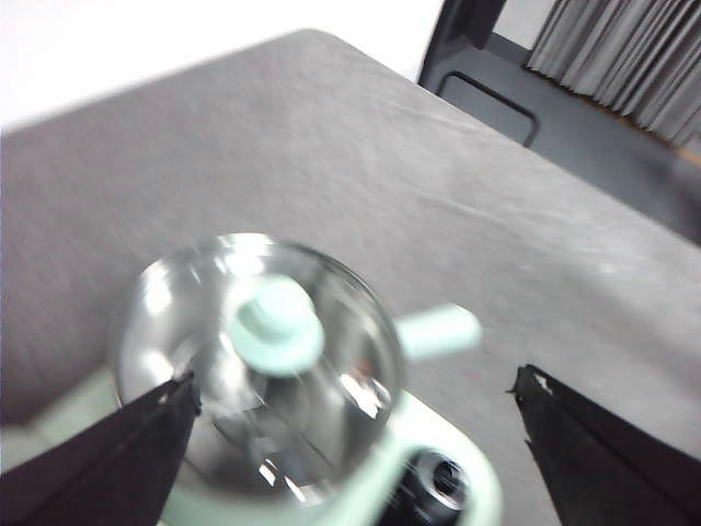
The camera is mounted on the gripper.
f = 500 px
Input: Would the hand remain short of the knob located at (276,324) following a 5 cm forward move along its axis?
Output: Yes.
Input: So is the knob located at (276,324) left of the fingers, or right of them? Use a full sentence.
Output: Aligning the TCP with the knob located at (276,324) requires a shift to the left.
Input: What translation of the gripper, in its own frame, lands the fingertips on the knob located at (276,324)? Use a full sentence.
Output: The gripper should go 4.1 cm left, 4.2 cm down and 11.1 cm forward.
